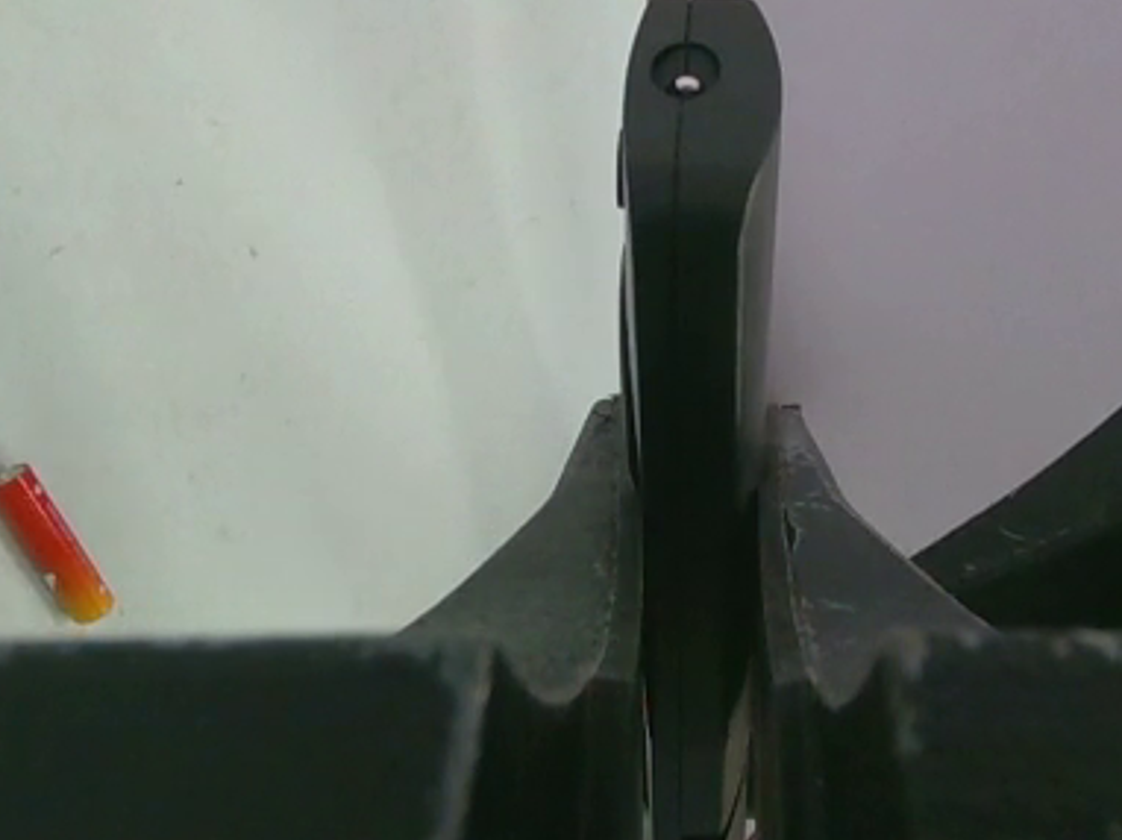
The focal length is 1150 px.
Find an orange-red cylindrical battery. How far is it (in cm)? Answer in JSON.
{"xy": [16, 491], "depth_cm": 27.0}
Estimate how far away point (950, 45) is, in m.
0.721
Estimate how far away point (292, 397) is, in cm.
37.0
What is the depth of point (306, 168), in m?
0.393
